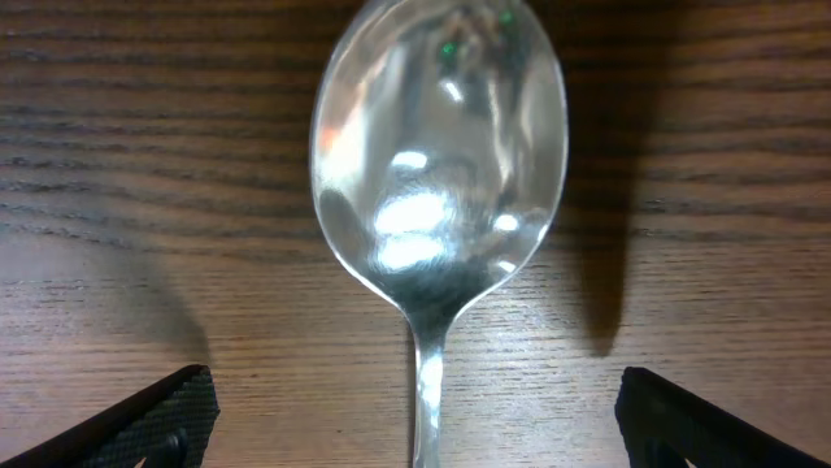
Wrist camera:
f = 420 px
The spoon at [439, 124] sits 0.059m from the gripper's fingertips.
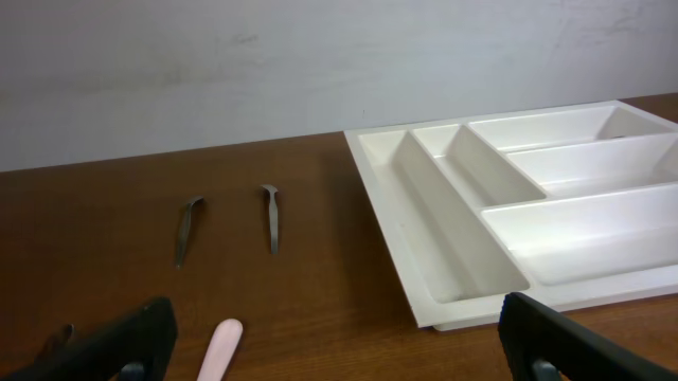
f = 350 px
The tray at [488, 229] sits 0.246m from the gripper's fingertips.
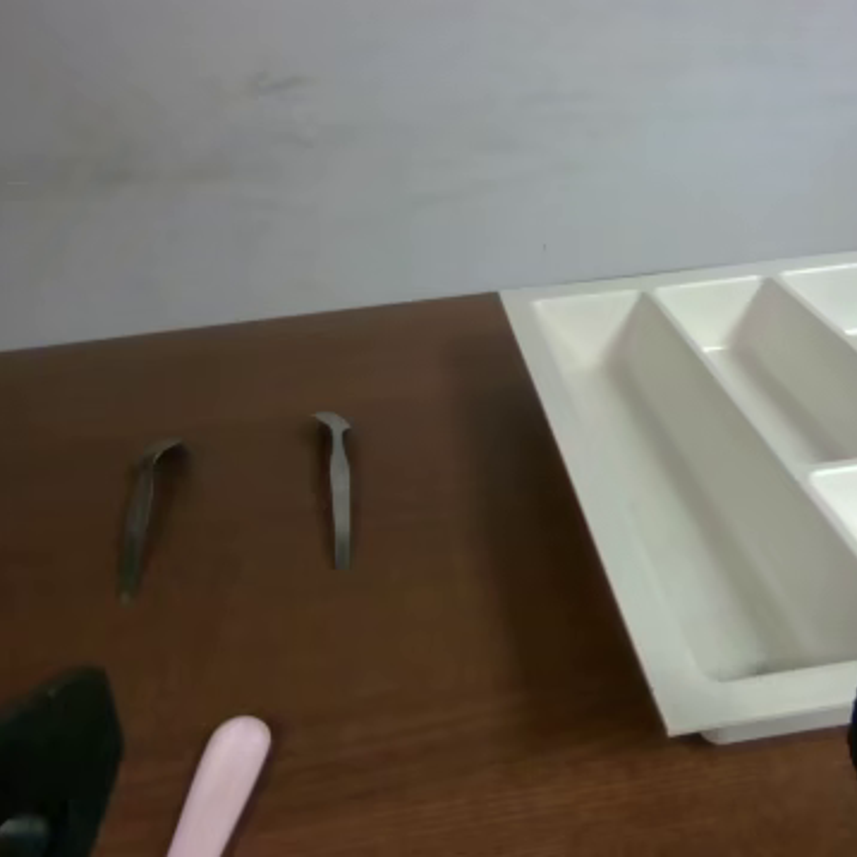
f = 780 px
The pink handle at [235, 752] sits 0.217m from the gripper's fingertips.
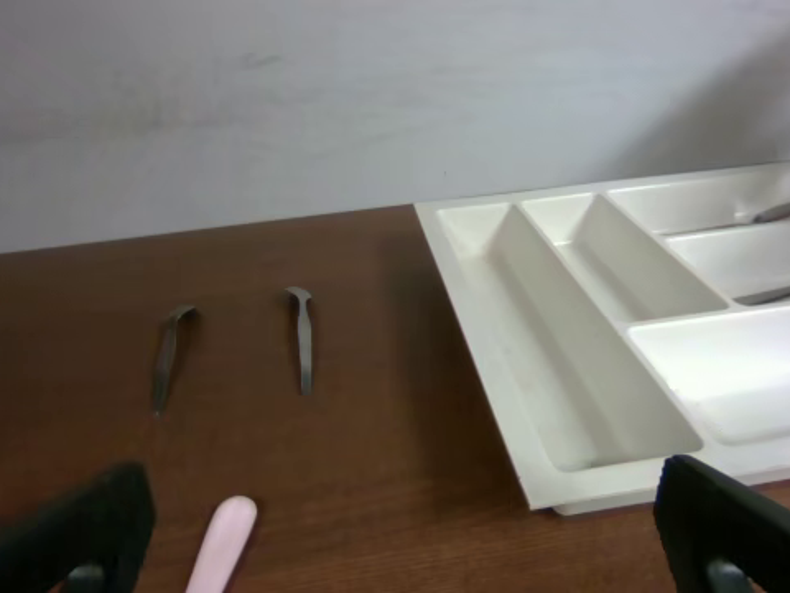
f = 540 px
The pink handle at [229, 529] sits 0.216m from the gripper's fingertips.
